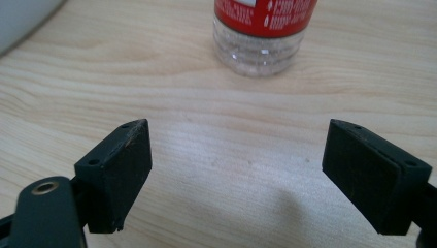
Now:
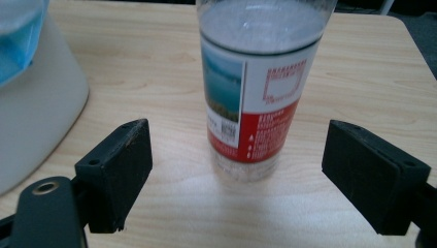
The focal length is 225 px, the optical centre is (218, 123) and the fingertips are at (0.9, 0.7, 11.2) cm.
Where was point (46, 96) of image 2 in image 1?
out of view
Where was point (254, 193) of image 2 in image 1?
[264, 90]
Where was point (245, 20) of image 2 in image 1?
out of view
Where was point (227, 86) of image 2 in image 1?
out of view
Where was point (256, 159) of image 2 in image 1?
[274, 33]
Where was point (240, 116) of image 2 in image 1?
out of view
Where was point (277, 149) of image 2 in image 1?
[302, 22]
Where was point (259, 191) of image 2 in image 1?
[270, 89]
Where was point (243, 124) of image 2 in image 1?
out of view
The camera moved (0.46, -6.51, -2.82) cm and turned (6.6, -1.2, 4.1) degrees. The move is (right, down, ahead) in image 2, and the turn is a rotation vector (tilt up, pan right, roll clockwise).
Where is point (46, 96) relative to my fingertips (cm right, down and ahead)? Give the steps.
Same point in image 1: out of view, so can't triangulate
Estimated depth ≈ 20.8 cm
Right of the camera = (x - centre x) × depth / focal length = (46 - 218) × 20.8 / 225 = -15.9 cm
Down from the camera = (y - centre y) × depth / focal length = (96 - 123) × 20.8 / 225 = -2.5 cm
Offset = (right, down, depth) - fingertips = (-15.9, -2.5, 20.8) - (0.9, 0.7, 11.2) = (-16.8, -3.2, 9.6) cm
Between the fingers? no
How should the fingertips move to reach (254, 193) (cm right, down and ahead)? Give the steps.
Same point in image 1: (264, 90)
Lens distortion: small
Without the rotation = (264, 90) rotated by (-6.6, 1.2, -4.1) degrees = (267, 113)
Shift in y = 113 - 193 = -80 px
Pixels from centre = 113 - 123 = -10 px
Depth = (focal length × move down - pixels from centre × move ahead) / shift = (225 × (-6.51) - (-10) × (-2.82)) / (-80) = (-1464.75 - 28.2) / (-80) = -1492.95 / (-80) = 18.7 cm
Right of the camera = (x - centre x) × depth / focal length = (254 - 218) × 18.7 / 225 = 3.0 cm
Down from the camera = (y - centre y) × depth / focal length = (193 - 123) × 18.7 / 225 = 5.8 cm
Offset = (right, down, depth) - fingertips = (3.0, 5.8, 18.7) - (0.9, 0.7, 11.2) = (2.1, 5.1, 7.5) cm
Between the fingers? no
